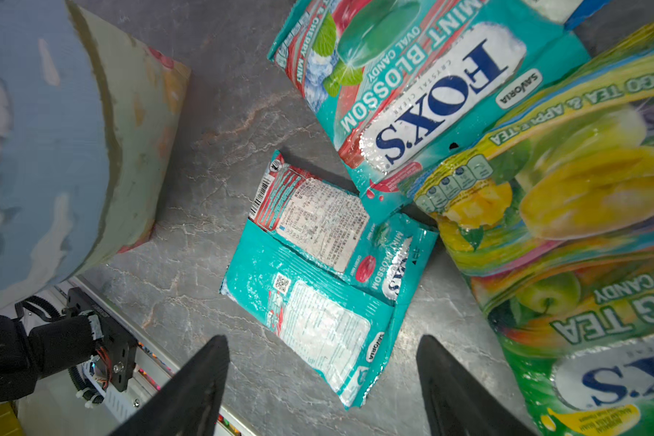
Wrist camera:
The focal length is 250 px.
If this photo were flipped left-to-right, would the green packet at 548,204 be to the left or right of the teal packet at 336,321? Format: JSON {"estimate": "left"}
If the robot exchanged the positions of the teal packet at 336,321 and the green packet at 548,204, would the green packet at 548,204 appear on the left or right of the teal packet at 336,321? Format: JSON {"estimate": "left"}
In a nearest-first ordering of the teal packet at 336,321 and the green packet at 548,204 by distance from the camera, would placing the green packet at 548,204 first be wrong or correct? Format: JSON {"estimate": "correct"}
